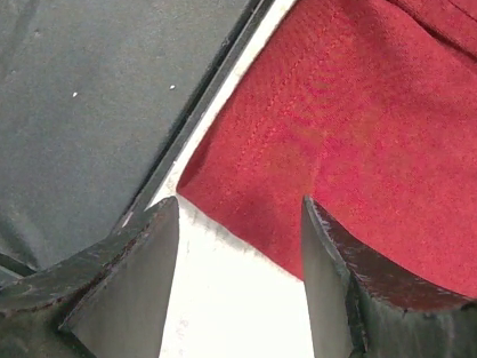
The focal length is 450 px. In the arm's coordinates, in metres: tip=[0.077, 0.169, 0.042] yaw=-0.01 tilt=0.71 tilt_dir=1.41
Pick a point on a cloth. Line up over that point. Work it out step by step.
Cloth: pixel (428, 94)
Going straight down, the gripper lands at: (230, 184)
Error right in the picture ~ 0.083 m
Error up in the picture ~ 0.036 m
Picture right, in the arm's axes = (cos(yaw), sin(yaw)) = (cos(-0.01), sin(-0.01)) = (1.000, -0.010)
Picture up, in the arm's axes = (-sin(yaw), cos(yaw)) = (0.010, 1.000)
Move = error right * picture right + error up * picture up = 0.083 * (1.000, -0.010) + 0.036 * (0.010, 1.000) = (0.083, 0.035) m
New position = tip + move = (0.077, 0.169) + (0.083, 0.035) = (0.160, 0.204) m
Distance to move = sqrt(0.083**2 + 0.035**2) = 0.090 m
Lined up before moving (within 0.02 m)? 0.090 >= 0.02, so no
